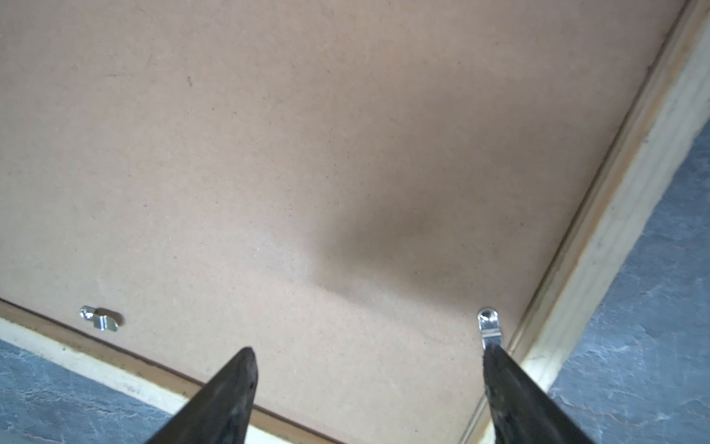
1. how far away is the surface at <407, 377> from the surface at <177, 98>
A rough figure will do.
~16 cm
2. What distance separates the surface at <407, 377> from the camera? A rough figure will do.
~15 cm
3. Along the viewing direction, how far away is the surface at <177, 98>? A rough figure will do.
~13 cm
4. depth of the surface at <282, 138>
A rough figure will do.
~13 cm
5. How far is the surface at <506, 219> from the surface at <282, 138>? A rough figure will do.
~10 cm
